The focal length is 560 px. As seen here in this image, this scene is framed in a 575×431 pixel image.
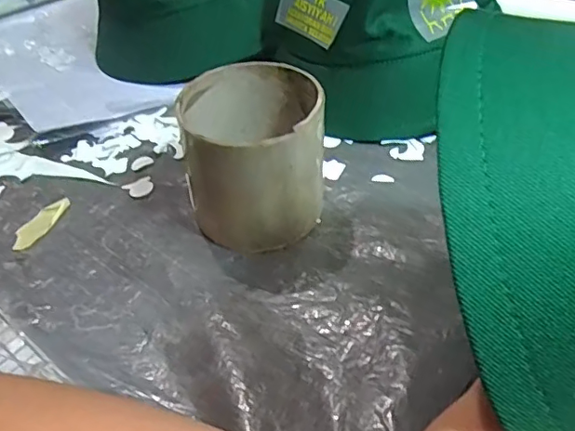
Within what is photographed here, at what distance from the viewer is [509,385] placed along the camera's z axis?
0.416ft

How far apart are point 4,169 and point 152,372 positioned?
240mm

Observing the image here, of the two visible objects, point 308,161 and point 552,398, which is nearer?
point 552,398

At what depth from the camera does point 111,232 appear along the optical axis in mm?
382

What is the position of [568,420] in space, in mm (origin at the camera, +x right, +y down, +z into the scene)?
(64, 47, 128)

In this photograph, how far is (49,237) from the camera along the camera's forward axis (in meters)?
0.383

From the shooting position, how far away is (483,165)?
0.131 meters

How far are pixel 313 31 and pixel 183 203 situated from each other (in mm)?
175

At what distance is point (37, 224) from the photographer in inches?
15.45

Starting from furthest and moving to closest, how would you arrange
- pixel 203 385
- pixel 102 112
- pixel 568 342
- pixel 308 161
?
pixel 102 112 > pixel 308 161 > pixel 203 385 > pixel 568 342

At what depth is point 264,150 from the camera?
30.7cm

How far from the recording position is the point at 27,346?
1.023 ft

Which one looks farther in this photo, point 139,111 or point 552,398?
point 139,111

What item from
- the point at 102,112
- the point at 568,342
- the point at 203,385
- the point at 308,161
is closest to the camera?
the point at 568,342

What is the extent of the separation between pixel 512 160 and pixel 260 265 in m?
0.239

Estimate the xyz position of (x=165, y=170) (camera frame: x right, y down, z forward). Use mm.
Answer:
(-95, -35, 434)

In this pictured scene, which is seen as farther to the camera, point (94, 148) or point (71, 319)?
point (94, 148)

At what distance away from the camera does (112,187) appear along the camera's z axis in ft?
1.392

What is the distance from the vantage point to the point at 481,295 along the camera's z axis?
126mm

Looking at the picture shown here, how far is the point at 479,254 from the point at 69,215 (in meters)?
0.336

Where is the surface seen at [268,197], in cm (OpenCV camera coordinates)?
(-1.1, -1.1, 32.9)

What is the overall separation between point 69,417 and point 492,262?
166mm

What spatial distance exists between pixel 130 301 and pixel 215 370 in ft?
0.258
